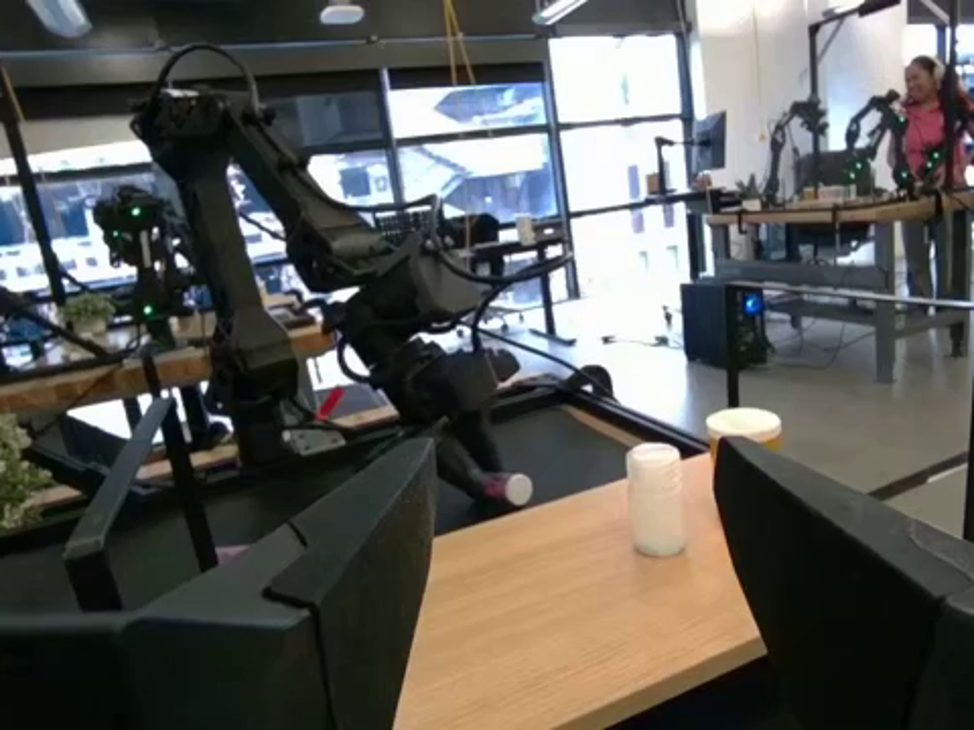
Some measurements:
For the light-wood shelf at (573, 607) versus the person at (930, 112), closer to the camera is the light-wood shelf.
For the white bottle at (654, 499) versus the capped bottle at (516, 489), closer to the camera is the white bottle.
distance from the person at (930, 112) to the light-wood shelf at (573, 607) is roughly 309 centimeters
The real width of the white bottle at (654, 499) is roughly 3 centimeters.
